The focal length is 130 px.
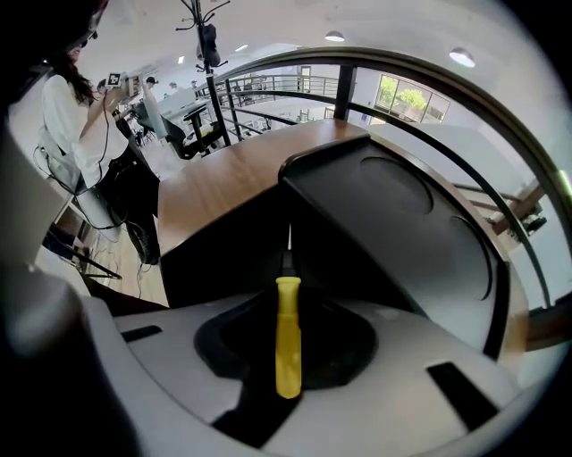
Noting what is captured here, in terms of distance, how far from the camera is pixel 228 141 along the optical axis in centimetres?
102.4

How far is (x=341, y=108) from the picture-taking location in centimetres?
47.3
